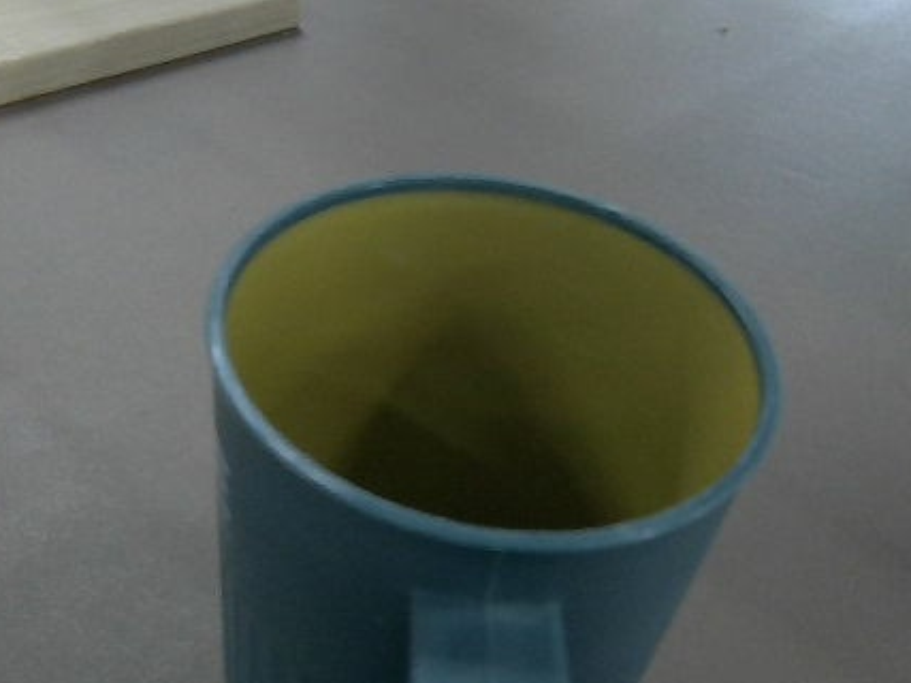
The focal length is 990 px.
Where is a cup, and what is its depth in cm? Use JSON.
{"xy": [498, 402], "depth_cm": 20.2}
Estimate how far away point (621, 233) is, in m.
0.173
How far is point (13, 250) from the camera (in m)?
0.306
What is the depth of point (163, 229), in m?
0.324
